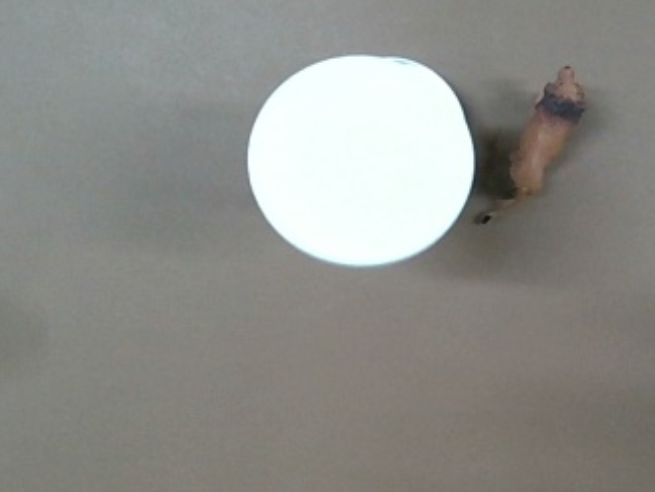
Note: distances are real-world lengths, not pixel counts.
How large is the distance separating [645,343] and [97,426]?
461 millimetres

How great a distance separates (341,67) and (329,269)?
252mm

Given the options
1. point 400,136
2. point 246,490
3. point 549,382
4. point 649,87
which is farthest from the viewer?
point 246,490

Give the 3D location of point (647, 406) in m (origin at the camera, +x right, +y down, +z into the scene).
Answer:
(0.263, 0.132, 0.611)

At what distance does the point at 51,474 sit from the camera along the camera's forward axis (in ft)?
2.296

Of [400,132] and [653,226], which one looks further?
[653,226]

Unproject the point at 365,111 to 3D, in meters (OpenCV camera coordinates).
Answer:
(0.021, -0.069, 0.407)

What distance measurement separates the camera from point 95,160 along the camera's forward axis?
66.0cm

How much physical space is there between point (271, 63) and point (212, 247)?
15.4 cm

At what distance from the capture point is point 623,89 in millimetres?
587

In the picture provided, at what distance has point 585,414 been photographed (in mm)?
621

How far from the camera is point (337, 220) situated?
15.73 inches

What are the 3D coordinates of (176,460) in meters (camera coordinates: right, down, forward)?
(-0.125, 0.181, 0.681)

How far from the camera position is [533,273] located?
0.615m

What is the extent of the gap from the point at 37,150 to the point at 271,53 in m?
0.204

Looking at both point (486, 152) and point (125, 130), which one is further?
point (125, 130)

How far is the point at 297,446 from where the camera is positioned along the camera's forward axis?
0.662 meters

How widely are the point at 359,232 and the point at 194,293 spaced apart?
0.965 ft

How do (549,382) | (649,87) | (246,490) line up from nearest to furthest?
(649,87)
(549,382)
(246,490)

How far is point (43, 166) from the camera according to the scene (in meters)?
0.668

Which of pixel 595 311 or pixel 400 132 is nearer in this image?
pixel 400 132

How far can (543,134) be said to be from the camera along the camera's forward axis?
0.544 m

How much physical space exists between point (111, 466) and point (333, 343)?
218mm
